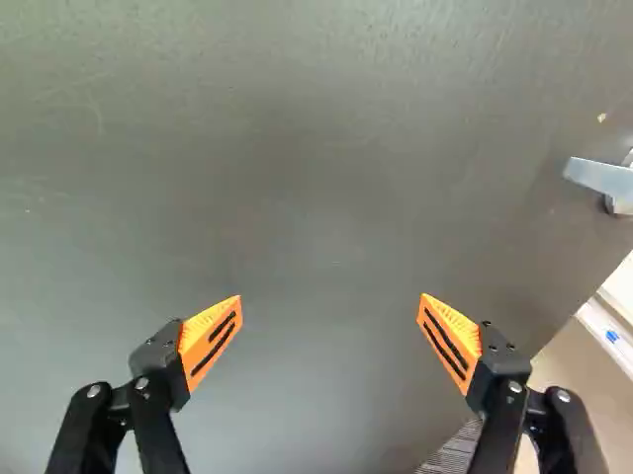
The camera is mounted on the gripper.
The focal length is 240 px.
<question>From this vantage point, how far off is the spot at pixel [462, 330]?</question>
<answer>0.134 m</answer>
<question>If I'm looking through this camera, how far away is the spot at pixel [73, 452]?</question>
<answer>0.076 m</answer>
<question>What's the depth of the spot at pixel [493, 406] in this frame?</question>
<answer>0.096 m</answer>
<question>Give me the range from the camera to the spot at pixel [552, 391].</question>
<answer>0.101 m</answer>
